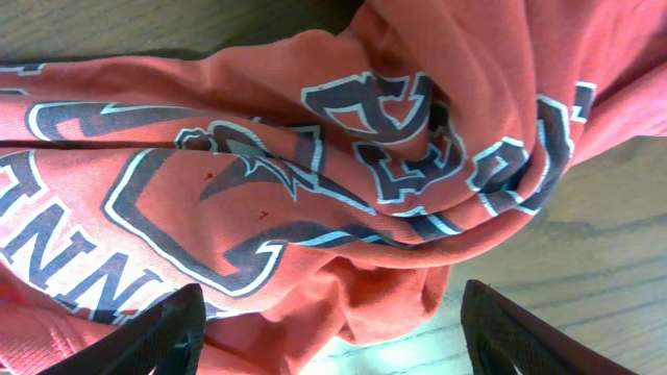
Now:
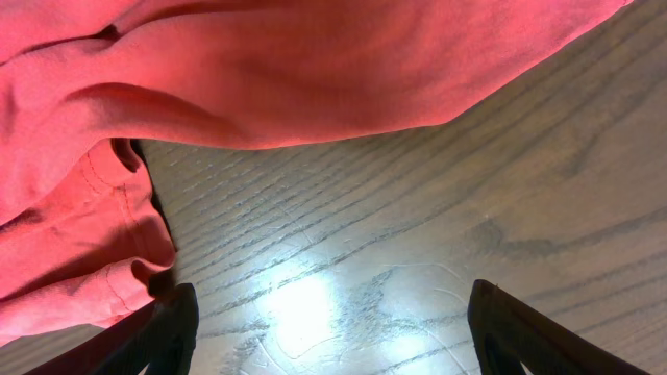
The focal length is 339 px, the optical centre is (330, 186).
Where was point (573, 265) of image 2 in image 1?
[607, 251]
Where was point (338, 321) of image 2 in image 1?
hidden
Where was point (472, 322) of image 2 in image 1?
on the gripper
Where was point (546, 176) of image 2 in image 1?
[600, 159]
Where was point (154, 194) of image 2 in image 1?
hidden
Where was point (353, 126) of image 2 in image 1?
hidden
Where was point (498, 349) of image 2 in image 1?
on the gripper
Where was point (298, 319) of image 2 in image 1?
hidden
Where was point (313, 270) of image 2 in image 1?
hidden
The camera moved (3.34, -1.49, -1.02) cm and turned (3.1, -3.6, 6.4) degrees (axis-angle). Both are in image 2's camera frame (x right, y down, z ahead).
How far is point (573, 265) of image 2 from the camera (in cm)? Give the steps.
In image 1: (607, 251)
Lens distortion: small
Without the rotation = (607, 251) rotated by (-3.1, 3.6, -6.4) degrees = (655, 240)
Parallax in x = 655 − 573 = 82 px
Pixels from centre = 655 − 330 = 325 px
Depth = (focal length × move right − pixels from centre × move ahead) / parallax = (339 × 3.34 − 325 × (-1.02)) / 82 = (1132.26 − (-331.5)) / 82 = 1463.76 / 82 = 17.9 cm
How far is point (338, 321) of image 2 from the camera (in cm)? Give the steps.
In image 1: hidden, so can't triangulate
Depth by eye ≈ 18.0 cm
